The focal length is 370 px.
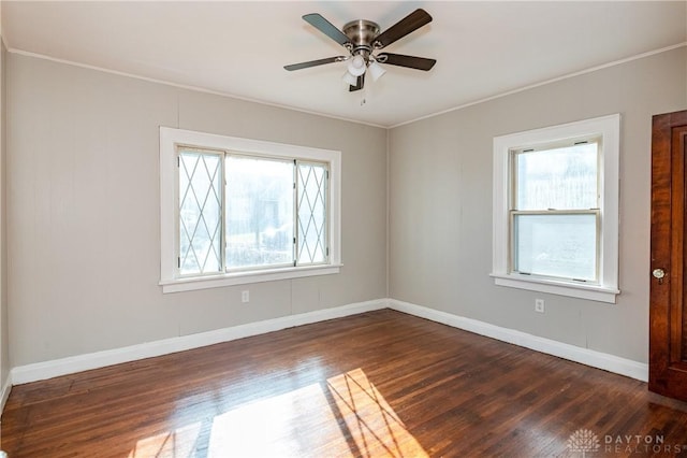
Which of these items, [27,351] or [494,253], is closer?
[27,351]

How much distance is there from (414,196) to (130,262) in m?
3.39

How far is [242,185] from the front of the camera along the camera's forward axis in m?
4.05

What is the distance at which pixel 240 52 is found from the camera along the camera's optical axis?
2.88 meters

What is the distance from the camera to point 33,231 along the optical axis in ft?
9.64

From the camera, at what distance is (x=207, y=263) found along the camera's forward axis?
12.6 feet

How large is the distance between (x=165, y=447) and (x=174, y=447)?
49 mm

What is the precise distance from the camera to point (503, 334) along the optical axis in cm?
390

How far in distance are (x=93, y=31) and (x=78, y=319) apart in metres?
2.29

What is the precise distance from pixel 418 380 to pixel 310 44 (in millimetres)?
2761

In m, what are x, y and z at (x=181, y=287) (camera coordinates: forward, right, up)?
(3.63, -1.60, -0.58)

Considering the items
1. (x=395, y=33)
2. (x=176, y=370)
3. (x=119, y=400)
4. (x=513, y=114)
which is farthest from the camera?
(x=513, y=114)

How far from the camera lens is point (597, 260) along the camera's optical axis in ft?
10.7

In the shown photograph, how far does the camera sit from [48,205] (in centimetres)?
300

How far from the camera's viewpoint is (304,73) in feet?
10.9

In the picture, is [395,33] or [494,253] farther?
[494,253]

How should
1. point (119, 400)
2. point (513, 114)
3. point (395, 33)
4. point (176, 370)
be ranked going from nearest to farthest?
point (395, 33) → point (119, 400) → point (176, 370) → point (513, 114)

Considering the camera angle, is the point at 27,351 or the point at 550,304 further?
the point at 550,304

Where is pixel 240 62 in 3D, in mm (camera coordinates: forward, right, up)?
(3082, -863, 1396)

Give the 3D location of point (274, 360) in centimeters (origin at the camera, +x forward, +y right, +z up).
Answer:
(337, -64, -121)

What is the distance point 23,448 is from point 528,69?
4.50 meters

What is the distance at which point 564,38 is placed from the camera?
267 cm

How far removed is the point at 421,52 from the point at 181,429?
10.4 feet
